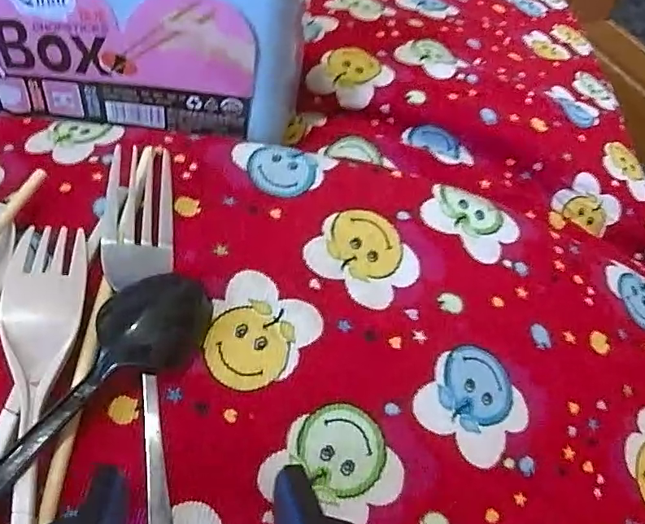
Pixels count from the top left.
- what depth is point (466,182) at
- 8.4 inches
- Point (298,44) is how far from the camera?
- 7.6 inches
- Checking: how far is point (302,163) from my camera right now?
- 7.5 inches
- What's the length of the vector from point (128,270) to point (533,155)?
- 7.8 inches
- Depth of point (321,89) from the viewer?
- 9.3 inches
